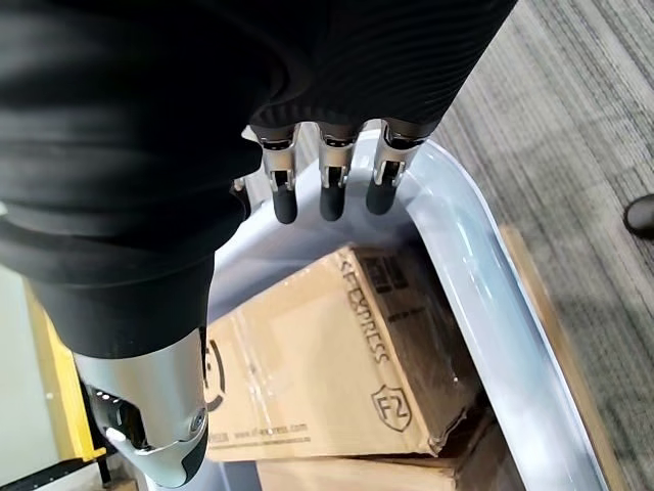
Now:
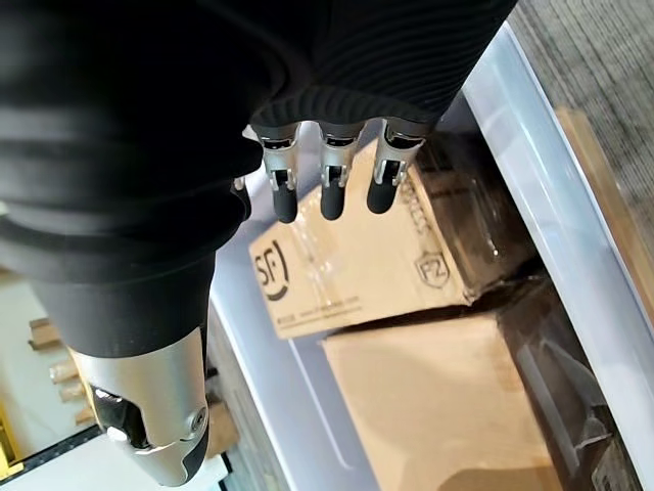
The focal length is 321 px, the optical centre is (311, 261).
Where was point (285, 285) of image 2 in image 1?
[220, 395]
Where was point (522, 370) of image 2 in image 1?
out of view
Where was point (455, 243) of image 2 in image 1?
[415, 376]
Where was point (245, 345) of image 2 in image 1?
hidden
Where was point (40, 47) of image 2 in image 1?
on the gripper
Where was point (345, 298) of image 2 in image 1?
[291, 424]
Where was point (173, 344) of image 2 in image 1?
on the gripper
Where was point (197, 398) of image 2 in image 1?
on the gripper
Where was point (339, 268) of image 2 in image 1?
[285, 386]
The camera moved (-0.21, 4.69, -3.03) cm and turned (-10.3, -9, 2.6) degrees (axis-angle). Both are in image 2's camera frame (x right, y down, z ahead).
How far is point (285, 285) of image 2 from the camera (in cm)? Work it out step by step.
Match in image 1: (220, 395)
Lens distortion: small
With the camera's turn undone = (220, 395) rotated by (10.3, 9, -2.6) degrees = (280, 331)
Disparity in y = 331 − 285 = 46 px
Pixels from centre = 331 − 261 = 70 px
Depth = (focal length × move down − pixels from centre × move ahead) / disparity = (321 × 4.69 − 70 × (-3.03)) / 46 = (1505.49 − (-212.1)) / 46 = 1717.59 / 46 = 37.3 cm
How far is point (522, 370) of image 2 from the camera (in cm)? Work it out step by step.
Match in image 1: out of view, so can't triangulate
Depth ≈ 24.1 cm
